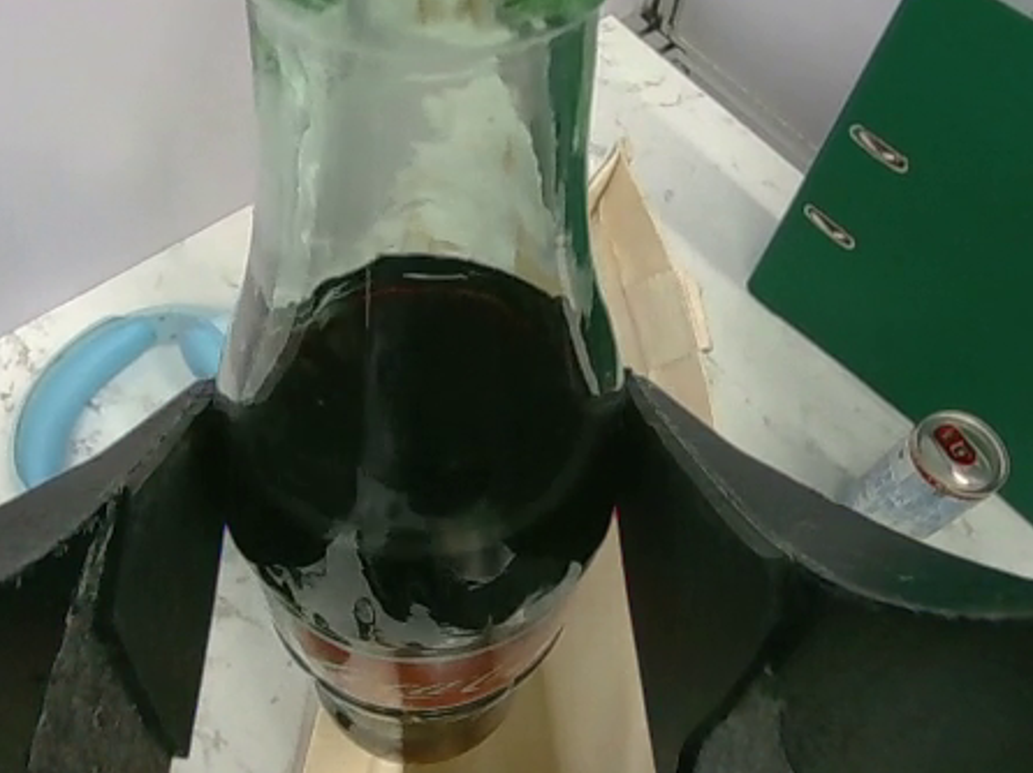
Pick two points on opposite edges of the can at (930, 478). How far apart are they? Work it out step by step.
Real size ≈ 5.0 cm
Edges: (899, 444), (963, 514)
Apparent size = √((963 - 899)² + (514 - 444)²) = 95 px
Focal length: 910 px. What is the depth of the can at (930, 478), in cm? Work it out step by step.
Distance = focal length × real size / apparent size = 910 × 5.0 / 95 = 47.9 cm
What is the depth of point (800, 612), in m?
0.07
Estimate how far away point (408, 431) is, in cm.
10.6
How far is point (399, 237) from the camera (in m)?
0.09
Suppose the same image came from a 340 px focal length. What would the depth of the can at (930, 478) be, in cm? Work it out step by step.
Distance = focal length × real size / apparent size = 340 × 5.0 / 95 = 17.9 cm
